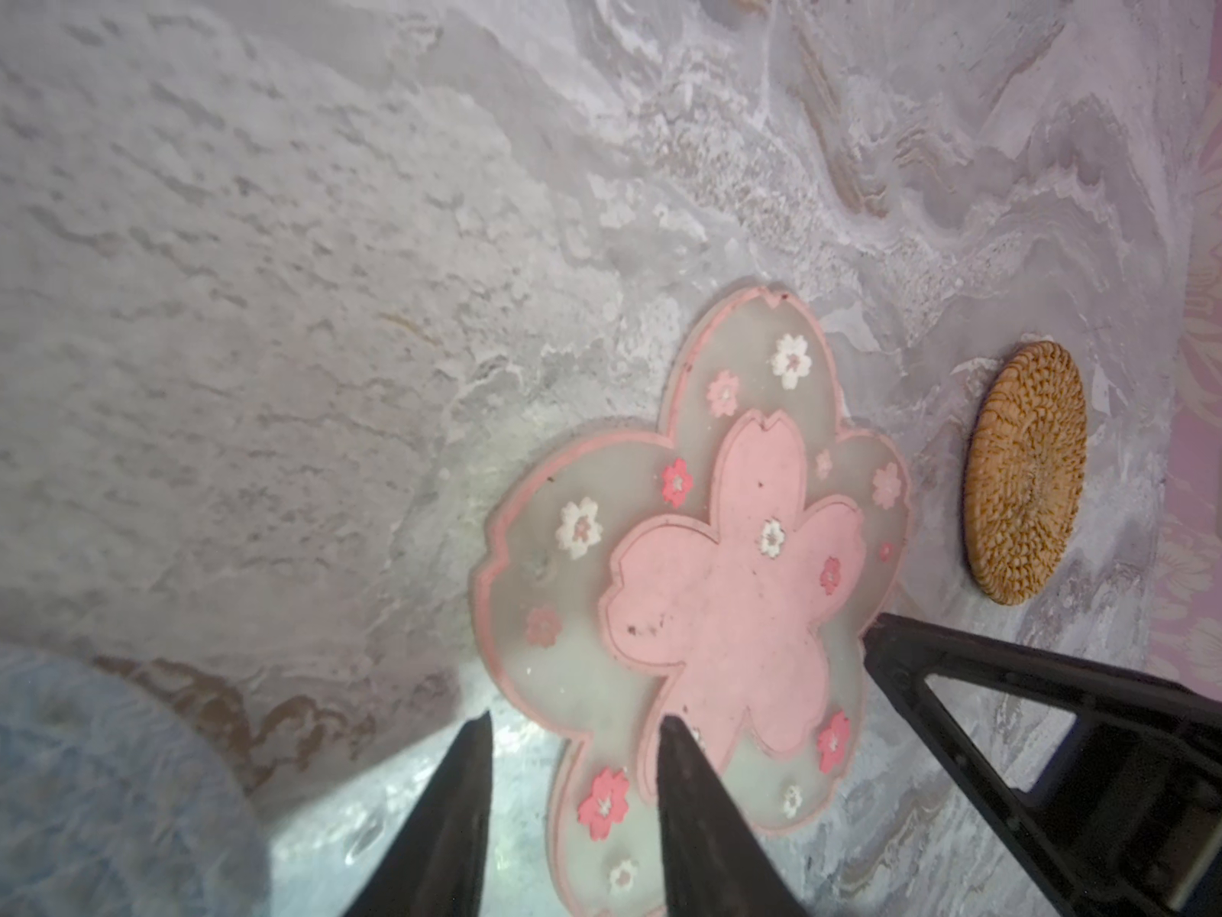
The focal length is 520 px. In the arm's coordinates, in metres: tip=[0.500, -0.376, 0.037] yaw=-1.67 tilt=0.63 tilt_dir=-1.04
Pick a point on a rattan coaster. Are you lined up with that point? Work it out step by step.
Rattan coaster: pixel (1026, 453)
Where the gripper would land, going straight down: (526, 695)
Error right in the picture ≈ 0.231 m
Error up in the picture ≈ 0.035 m
Picture right, in the arm's axes = (cos(yaw), sin(yaw)) = (cos(-1.67), sin(-1.67)) = (-0.099, -0.995)
Picture up, in the arm's axes = (-sin(yaw), cos(yaw)) = (0.995, -0.099)
Move = error right · picture right + error up · picture up = 0.231 · (-0.099, -0.995) + 0.035 · (0.995, -0.099) = (0.012, -0.233) m
Target = tip + move = (0.500, -0.376) + (0.012, -0.233) = (0.512, -0.609) m
Length of the move = √(0.012² + (-0.233)²) = 0.233 m
Lined up (within 0.02 m)? 0.233 ≥ 0.02, so no
